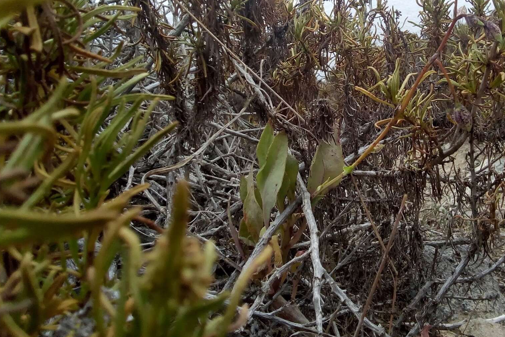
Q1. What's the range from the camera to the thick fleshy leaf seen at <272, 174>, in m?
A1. 0.213 m

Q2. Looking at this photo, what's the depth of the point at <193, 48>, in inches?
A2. 9.5 in

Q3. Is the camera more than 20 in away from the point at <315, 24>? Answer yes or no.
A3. no

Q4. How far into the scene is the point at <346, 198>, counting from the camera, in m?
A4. 0.254 m

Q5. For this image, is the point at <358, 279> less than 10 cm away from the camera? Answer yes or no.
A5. no

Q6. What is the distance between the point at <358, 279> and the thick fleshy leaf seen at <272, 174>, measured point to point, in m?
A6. 0.094 m

